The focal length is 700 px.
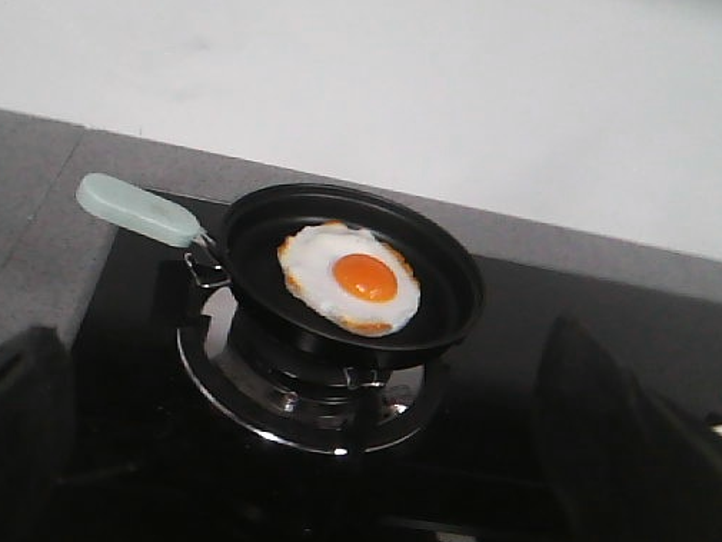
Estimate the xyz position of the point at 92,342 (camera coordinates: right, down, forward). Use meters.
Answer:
(-0.163, 0.043, 0.422)

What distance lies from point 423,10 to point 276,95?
15.3cm

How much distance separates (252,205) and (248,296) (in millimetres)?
97

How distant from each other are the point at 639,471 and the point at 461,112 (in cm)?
61.5

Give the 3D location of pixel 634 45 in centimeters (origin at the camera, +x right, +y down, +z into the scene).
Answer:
(24.9, -20.6, 64.6)

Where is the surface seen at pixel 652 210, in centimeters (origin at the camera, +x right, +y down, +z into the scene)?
(30.8, -6.5, 76.2)

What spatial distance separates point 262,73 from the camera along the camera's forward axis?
63.0 centimetres

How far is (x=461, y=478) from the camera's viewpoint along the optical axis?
1.379 ft

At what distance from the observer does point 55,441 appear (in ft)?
0.296

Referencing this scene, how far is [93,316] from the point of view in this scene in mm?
439

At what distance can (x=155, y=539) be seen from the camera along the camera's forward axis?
1.086 ft

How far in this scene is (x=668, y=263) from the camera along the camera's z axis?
2.494ft

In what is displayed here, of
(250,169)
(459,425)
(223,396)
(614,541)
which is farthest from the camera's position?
(250,169)

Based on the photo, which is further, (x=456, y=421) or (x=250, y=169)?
(x=250, y=169)

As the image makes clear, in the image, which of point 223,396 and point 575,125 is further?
point 575,125

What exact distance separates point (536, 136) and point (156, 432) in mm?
476

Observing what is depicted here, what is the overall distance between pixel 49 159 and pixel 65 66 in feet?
0.310

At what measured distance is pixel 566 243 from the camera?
28.77 inches

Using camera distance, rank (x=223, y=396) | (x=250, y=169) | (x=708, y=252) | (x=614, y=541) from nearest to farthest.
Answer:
(x=614, y=541)
(x=223, y=396)
(x=250, y=169)
(x=708, y=252)

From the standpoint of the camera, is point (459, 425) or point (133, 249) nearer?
point (459, 425)

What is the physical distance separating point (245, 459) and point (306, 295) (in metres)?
0.094

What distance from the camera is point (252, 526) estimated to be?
13.87 inches

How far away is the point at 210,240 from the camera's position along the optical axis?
1.275ft
